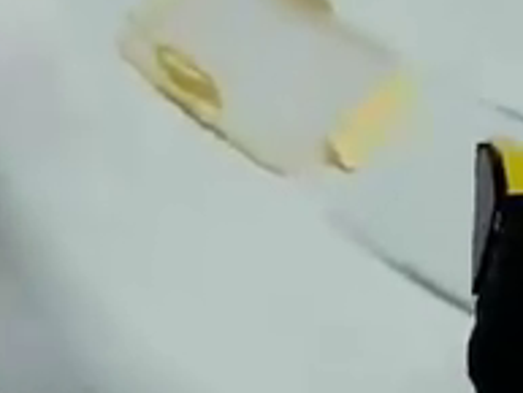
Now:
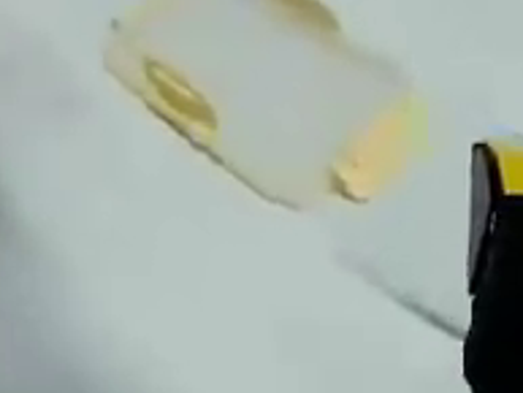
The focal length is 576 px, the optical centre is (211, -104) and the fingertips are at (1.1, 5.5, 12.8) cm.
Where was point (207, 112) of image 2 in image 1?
[213, 92]
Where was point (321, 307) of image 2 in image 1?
[314, 268]
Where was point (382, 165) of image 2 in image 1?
[372, 135]
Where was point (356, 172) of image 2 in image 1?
[347, 141]
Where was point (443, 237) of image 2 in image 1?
[444, 220]
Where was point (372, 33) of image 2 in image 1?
[366, 16]
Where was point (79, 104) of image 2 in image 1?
[92, 92]
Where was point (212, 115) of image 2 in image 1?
[218, 94]
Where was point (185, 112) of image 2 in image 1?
[193, 92]
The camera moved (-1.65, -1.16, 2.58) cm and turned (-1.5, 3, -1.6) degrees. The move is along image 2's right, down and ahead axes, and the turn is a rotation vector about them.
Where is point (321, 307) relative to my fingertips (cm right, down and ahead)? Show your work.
Match in image 1: (314, 268)
Lens distortion: too large to triangulate
Estimated depth ≈ 19.1 cm
Right of the camera ≈ 4.5 cm
Down from the camera ≈ 17.0 cm
From the fingertips = (right, down, depth) − fingertips = (4.5, 17.0, 19.1) − (1.1, 5.5, 12.8) = (3.4, 11.5, 6.3) cm
Between the fingers? no
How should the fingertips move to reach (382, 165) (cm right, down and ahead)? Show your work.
Match in image 1: (372, 135)
Lens distortion: too large to triangulate
Estimated depth ≈ 25.1 cm
Right of the camera ≈ 8.4 cm
Down from the camera ≈ 13.2 cm
From the fingertips = (right, down, depth) − fingertips = (8.4, 13.2, 25.1) − (1.1, 5.5, 12.8) = (7.3, 7.7, 12.3) cm
Between the fingers? no
